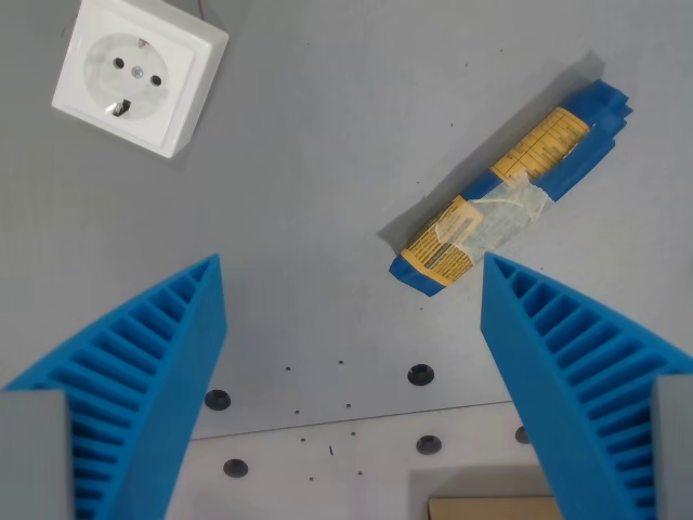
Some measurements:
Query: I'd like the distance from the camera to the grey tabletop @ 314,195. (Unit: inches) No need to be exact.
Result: It's roughly 15 inches from the lens.
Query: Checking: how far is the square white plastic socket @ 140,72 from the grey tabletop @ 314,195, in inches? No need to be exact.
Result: roughly 5 inches
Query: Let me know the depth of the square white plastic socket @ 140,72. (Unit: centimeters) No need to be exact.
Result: Roughly 33 centimeters.
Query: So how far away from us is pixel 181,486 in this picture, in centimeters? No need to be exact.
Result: 49 centimeters.
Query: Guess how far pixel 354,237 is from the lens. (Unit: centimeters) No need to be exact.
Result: About 40 centimeters.
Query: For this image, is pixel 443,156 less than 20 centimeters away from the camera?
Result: no
